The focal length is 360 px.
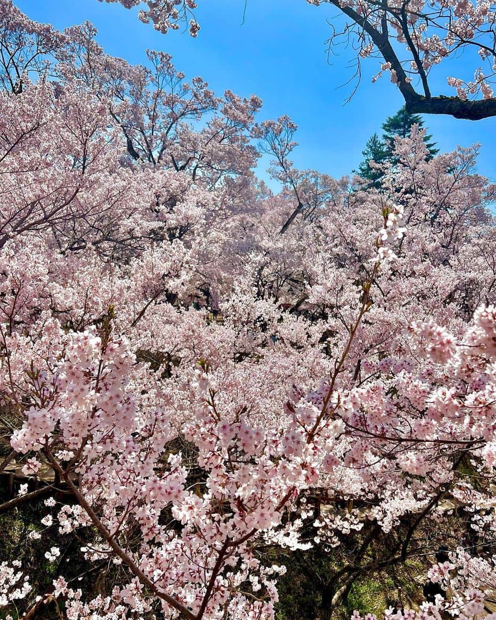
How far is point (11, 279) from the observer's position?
563 centimetres

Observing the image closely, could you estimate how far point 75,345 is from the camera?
87.2 inches

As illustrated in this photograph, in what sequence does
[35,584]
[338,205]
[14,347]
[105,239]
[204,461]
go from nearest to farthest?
[204,461] < [14,347] < [35,584] < [105,239] < [338,205]

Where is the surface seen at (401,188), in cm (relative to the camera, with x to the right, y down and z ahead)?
(1044, -829, 2417)

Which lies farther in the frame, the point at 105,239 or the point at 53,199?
the point at 105,239

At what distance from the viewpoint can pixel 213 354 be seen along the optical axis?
28.4 feet

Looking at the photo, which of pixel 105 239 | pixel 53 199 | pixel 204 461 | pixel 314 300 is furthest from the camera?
pixel 314 300

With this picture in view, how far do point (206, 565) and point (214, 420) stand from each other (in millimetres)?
1280

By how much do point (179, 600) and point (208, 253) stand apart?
13480mm

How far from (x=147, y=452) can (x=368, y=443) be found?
6.22ft

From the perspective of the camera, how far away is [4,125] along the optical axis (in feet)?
22.3

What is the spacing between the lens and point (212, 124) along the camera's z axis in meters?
19.5

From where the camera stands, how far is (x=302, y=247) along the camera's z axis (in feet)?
61.4

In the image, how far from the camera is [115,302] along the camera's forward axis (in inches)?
279

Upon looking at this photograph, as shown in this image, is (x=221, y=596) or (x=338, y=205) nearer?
(x=221, y=596)

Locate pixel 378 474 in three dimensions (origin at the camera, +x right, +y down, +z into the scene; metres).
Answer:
(1.93, 2.41, 5.34)

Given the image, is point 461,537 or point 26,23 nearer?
point 461,537

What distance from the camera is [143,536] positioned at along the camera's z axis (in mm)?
3173

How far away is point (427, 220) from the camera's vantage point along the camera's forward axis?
1882 cm

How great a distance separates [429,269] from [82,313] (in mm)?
10662

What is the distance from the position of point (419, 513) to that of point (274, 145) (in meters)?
18.8

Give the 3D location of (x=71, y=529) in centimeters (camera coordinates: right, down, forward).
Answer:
(-311, 386, 659)

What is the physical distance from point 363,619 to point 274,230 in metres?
18.9
